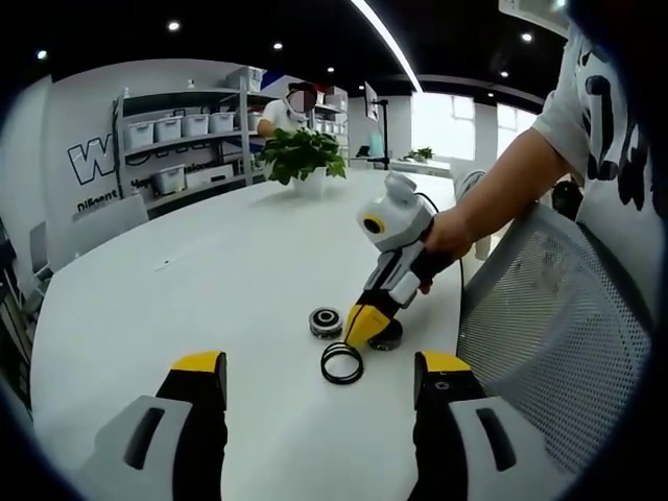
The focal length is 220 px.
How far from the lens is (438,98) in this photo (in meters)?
3.974

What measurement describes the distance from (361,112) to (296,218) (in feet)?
18.591

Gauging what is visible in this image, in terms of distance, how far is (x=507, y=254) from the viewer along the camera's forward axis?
255 mm

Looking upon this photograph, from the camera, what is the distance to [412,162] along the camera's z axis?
3331mm

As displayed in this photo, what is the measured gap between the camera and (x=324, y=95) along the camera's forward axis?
3553 millimetres

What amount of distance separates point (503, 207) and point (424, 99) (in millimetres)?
5892

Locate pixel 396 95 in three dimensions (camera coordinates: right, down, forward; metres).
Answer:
(1.722, -4.113, 4.466)

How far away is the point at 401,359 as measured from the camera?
22.2 cm

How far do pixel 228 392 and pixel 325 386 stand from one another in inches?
4.10

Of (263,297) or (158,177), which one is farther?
(158,177)

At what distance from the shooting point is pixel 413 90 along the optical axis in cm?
413.5

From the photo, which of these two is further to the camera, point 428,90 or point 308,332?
point 428,90

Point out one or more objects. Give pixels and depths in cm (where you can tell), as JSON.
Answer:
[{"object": "mesh chair", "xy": [553, 314]}, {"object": "potted plant", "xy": [304, 156], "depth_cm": 80.6}]

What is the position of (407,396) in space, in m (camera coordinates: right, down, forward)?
(0.078, 0.143, 0.178)

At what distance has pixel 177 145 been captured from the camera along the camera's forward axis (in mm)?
1752

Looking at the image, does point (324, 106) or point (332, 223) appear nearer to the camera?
point (332, 223)

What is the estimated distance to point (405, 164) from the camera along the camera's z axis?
3033mm

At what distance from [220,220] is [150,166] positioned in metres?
2.173
